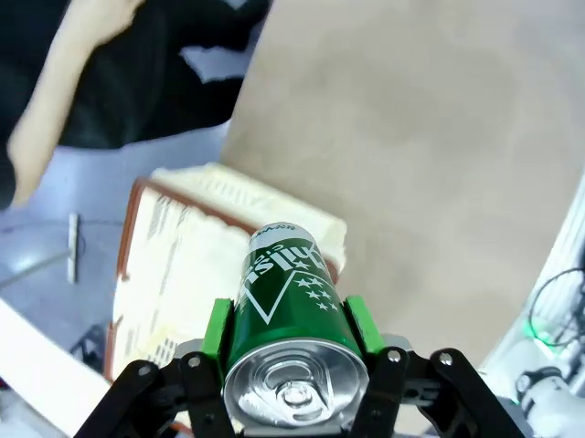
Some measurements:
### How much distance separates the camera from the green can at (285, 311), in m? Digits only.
0.113

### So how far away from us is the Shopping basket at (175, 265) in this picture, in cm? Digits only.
56.8

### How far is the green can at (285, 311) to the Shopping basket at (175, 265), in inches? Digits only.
19.7

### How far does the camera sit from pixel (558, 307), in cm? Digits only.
60.1

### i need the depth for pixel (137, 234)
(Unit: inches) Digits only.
15.2

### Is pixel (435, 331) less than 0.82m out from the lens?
yes

